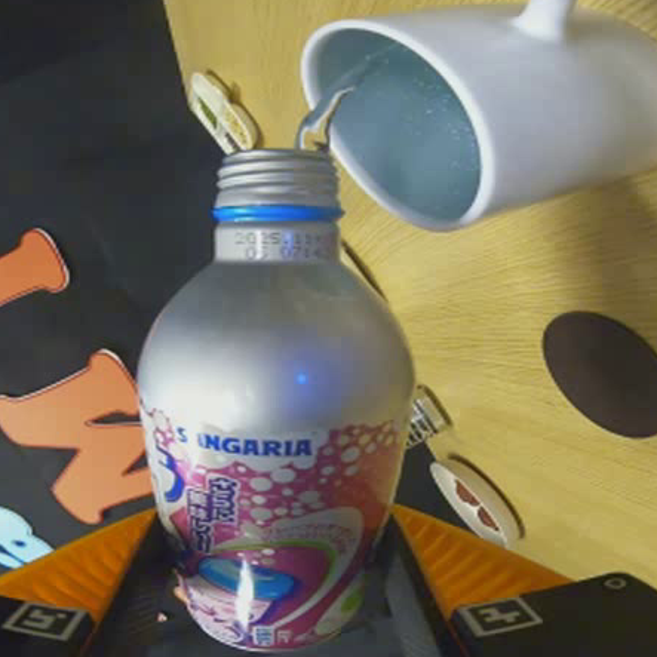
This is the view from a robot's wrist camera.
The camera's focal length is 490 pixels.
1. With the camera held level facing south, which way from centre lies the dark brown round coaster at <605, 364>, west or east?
west
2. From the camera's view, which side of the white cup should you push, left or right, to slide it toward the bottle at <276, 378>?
right
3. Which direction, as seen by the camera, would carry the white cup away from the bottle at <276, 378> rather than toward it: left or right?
right
